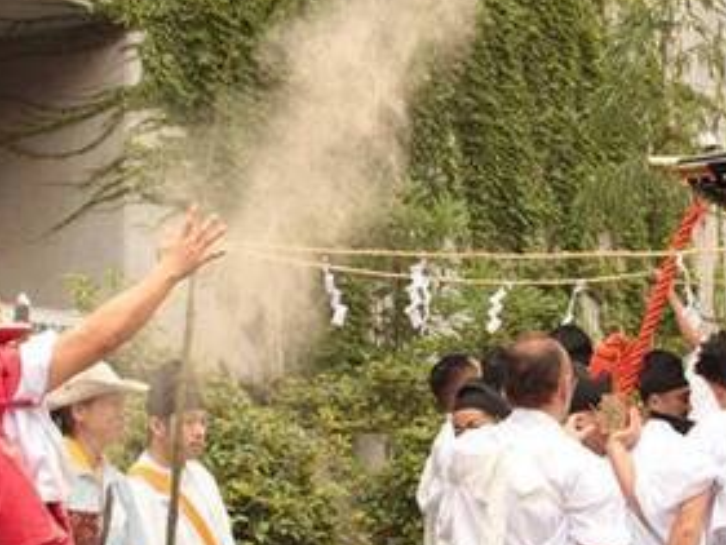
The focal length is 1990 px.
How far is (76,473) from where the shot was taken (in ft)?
21.3

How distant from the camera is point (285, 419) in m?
10.7

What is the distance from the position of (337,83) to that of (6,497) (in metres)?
10.0

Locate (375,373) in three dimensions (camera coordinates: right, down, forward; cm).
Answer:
(9, 66, 1305)

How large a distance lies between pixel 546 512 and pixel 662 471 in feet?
3.50

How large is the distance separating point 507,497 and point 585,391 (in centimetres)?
195

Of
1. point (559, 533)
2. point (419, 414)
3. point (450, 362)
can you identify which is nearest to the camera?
point (559, 533)

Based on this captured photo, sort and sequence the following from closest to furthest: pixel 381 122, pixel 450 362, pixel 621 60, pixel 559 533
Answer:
pixel 559 533
pixel 450 362
pixel 381 122
pixel 621 60

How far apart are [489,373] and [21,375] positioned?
4436 mm

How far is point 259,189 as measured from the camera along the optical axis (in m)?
13.9

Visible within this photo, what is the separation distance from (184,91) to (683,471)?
6018 millimetres

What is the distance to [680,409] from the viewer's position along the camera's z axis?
9.68 metres

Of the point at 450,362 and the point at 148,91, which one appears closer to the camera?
the point at 450,362

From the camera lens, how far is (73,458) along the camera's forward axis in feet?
21.9

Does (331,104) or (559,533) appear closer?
(559,533)

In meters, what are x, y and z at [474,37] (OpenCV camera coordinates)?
(0.91, -1.93, 16.26)

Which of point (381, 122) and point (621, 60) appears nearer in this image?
point (381, 122)

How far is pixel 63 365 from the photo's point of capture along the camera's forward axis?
15.5ft

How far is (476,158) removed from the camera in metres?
16.2

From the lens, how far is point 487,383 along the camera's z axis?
28.9ft

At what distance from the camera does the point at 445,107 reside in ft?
51.9

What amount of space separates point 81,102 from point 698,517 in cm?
629

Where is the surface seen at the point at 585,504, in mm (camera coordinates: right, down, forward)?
(820, 858, 7329)
